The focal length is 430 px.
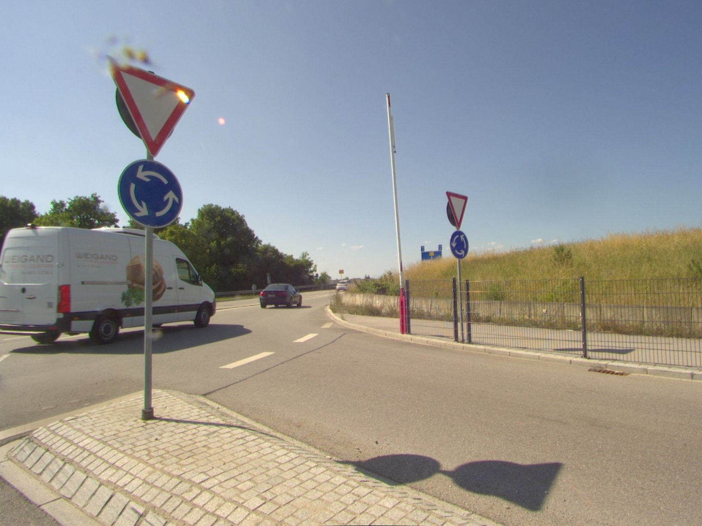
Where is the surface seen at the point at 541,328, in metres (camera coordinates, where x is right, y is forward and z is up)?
(5.49, 12.11, -1.83)

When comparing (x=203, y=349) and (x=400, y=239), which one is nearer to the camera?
(x=203, y=349)

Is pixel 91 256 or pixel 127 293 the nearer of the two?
pixel 91 256

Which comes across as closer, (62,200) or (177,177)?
(177,177)

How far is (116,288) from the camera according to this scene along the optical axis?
419 inches

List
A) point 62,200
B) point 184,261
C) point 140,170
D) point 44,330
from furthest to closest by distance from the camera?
point 62,200
point 184,261
point 44,330
point 140,170

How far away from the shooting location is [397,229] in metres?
10.8

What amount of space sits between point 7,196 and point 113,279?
63.0 metres

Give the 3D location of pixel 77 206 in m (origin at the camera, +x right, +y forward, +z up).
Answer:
(-36.52, 59.68, 7.25)

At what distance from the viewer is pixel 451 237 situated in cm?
878

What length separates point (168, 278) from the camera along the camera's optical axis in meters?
12.3

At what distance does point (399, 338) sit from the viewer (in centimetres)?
1024

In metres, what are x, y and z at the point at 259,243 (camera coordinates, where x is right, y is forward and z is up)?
(-14.88, 71.15, 3.14)

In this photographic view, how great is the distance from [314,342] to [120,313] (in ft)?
15.9

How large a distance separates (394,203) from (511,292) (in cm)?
900

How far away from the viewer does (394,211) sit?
35.0ft

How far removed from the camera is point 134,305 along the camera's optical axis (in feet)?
36.5

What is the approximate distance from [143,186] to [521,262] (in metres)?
17.9

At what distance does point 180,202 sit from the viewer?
4189 mm

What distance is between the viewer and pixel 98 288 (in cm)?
1017

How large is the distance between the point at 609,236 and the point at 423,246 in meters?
50.6

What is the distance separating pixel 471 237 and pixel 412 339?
8.58 ft

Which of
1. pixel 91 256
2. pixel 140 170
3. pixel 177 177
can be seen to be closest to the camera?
pixel 140 170
